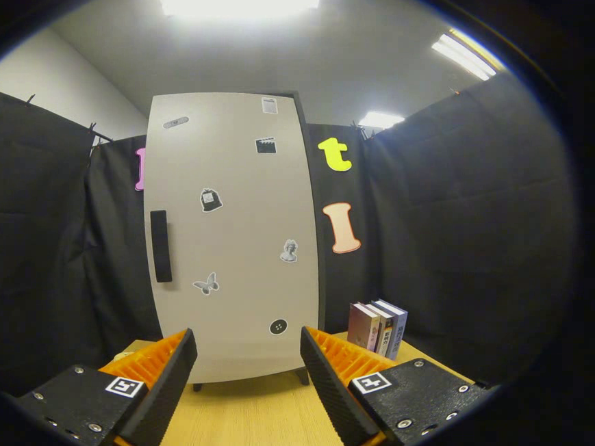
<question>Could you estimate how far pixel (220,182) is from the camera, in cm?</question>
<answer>Pixel (220,182) sits about 42.2 cm away.</answer>
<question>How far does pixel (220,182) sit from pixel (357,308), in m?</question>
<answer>Close to 0.642 m.</answer>
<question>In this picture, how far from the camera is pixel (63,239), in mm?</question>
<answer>About 615 mm from the camera.</answer>
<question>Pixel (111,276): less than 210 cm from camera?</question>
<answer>yes</answer>
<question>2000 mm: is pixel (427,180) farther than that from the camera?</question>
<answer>no</answer>
